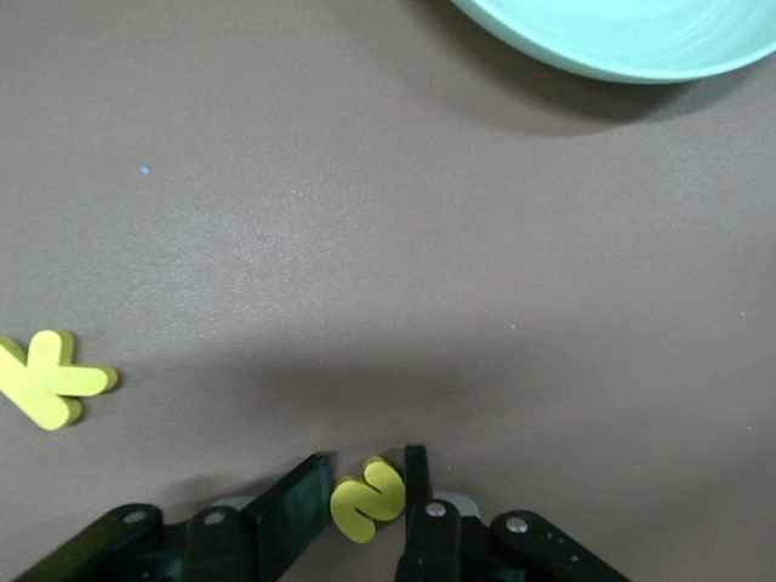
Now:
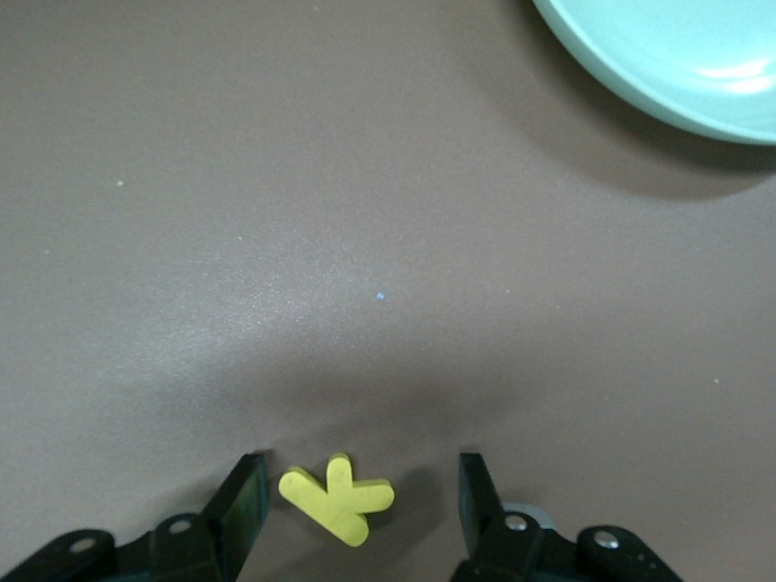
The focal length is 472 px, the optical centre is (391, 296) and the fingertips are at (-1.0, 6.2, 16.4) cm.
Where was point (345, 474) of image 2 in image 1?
[52, 349]
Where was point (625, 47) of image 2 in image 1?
out of view
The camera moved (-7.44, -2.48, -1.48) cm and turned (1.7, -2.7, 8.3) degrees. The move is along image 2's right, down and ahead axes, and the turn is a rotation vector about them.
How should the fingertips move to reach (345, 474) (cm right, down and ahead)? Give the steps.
In image 1: (52, 349)
Lens distortion: small
Corrected for the turn = (52, 349) rotated by (-1.7, 2.7, -8.3) degrees = (95, 407)
Disparity in x = 95 − 345 = -250 px
Pixels from centre = 95 − 391 = -296 px
Depth = (focal length × move right − pixels from centre × move ahead) / disparity = (472 × (-7.44) − (-296) × (-1.48)) / (-250) = (-3511.68 − 438.08) / (-250) = -3949.76 / (-250) = 15.8 cm
Right of the camera = (x − centre x) × depth / focal length = (345 − 391) × 15.8 / 472 = -1.5 cm
Down from the camera = (y − centre y) × depth / focal length = (474 − 296) × 15.8 / 472 = 6.0 cm
From the fingertips = (right, down, depth) − fingertips = (-1.5, 6.0, 15.8) − (-1.0, 6.2, 16.4) = (-0.5, -0.2, -0.6) cm
Between the fingers? yes
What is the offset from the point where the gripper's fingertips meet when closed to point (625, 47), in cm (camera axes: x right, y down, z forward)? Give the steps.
In image 1: out of view, so can't triangulate
Estimated depth ≈ 18.3 cm
Right of the camera ≈ 9.2 cm
Down from the camera ≈ -9.8 cm
From the fingertips = (right, down, depth) − fingertips = (9.2, -9.8, 18.3) − (-1.0, 6.2, 16.4) = (10.2, -16.0, 1.9) cm
Between the fingers? no
